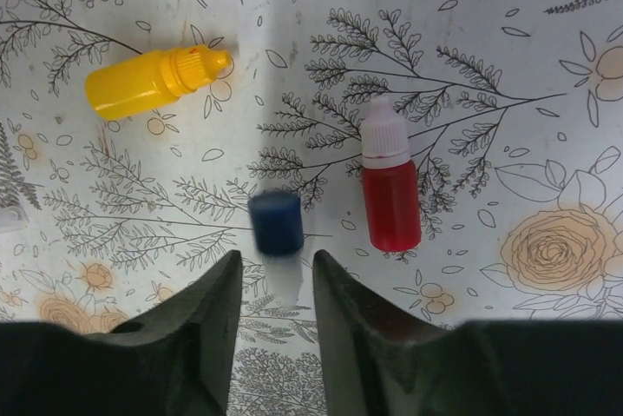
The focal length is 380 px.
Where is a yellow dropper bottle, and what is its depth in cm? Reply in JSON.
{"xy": [154, 82], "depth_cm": 14.3}
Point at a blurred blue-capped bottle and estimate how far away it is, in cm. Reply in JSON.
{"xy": [275, 223], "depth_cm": 15.7}
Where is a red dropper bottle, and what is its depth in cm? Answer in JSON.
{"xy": [390, 195], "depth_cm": 14.1}
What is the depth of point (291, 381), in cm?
22.1
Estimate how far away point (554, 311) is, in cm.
16.3
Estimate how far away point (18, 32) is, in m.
0.168
